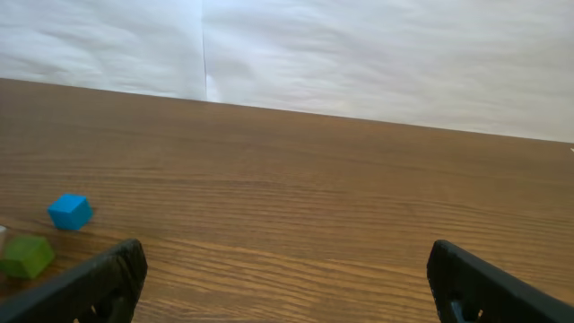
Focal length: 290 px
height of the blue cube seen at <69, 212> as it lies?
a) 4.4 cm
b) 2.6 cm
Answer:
b
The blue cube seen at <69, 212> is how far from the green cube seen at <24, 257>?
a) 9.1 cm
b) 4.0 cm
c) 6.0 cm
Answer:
c
